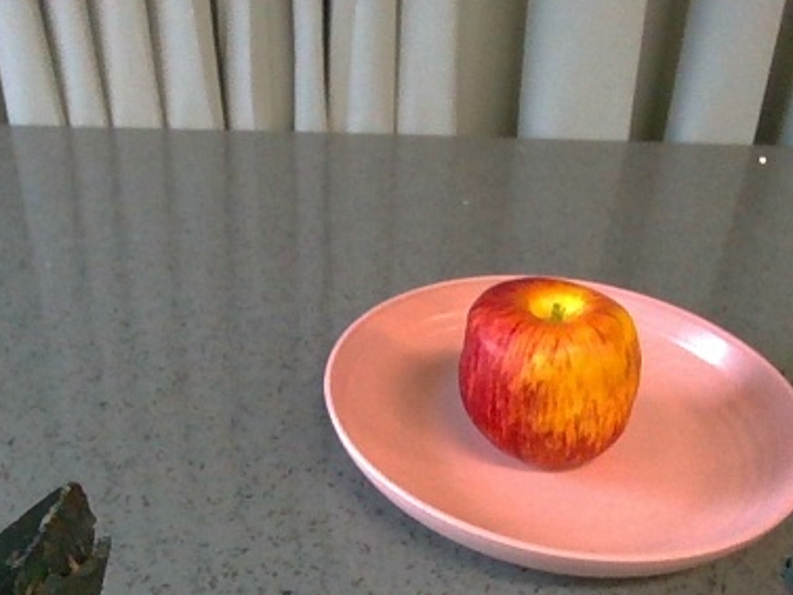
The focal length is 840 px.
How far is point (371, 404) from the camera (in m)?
0.351
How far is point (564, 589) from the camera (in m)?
0.284
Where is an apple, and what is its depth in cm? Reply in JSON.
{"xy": [550, 364], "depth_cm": 29.6}
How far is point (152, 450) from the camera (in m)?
0.345
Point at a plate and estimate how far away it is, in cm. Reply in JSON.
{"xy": [714, 463], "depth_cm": 33.1}
